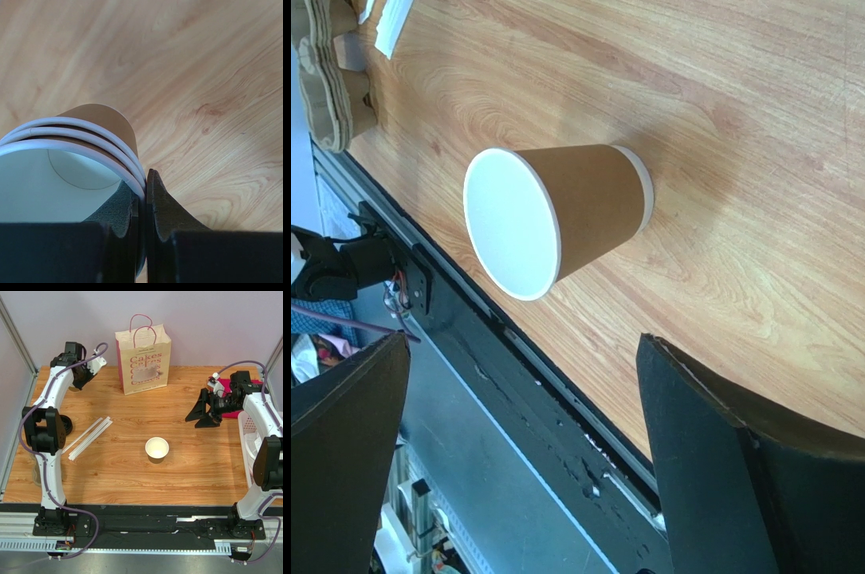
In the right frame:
**What is the Euclidean distance between the spot at (445, 255) and the grey pulp carrier near (323, 72)? Reply in plain English.**
The distance separating the spot at (445, 255) and the grey pulp carrier near (323, 72) is roughly 0.239 meters.

**How far is the spot at (499, 242) from where the picture was taken? Reply in plain English.**
Measured from the camera, the spot at (499, 242) is 0.302 meters away.

**Depth reading at the spot at (428, 338)? Reply in plain English.**
The spot at (428, 338) lies at roughly 0.684 meters from the camera.

